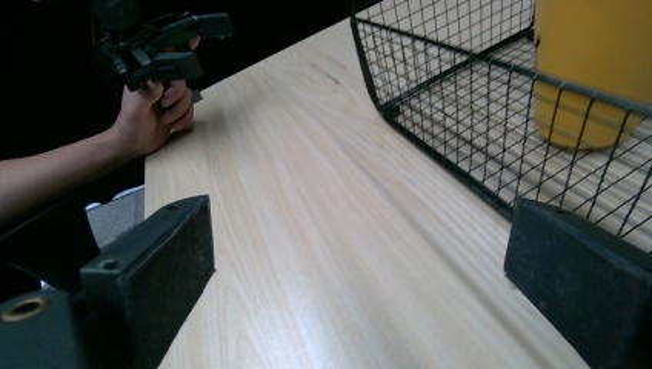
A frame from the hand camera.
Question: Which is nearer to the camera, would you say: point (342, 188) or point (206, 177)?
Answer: Point (342, 188).

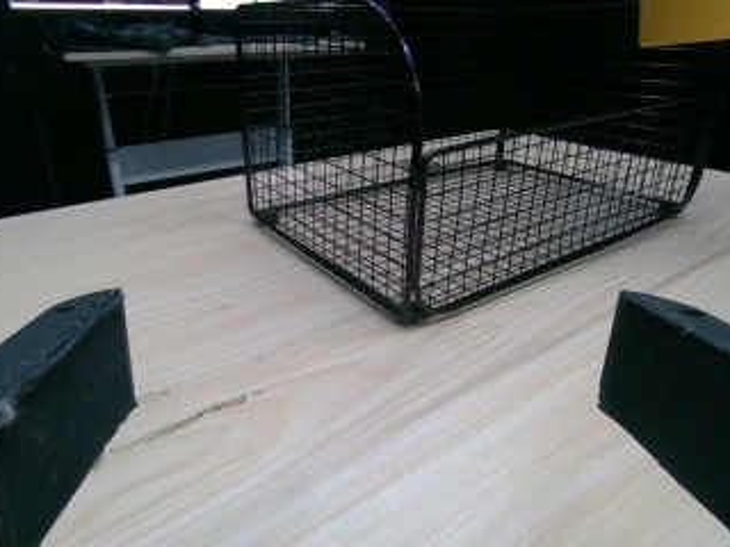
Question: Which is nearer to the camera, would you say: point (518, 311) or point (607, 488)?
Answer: Point (607, 488).

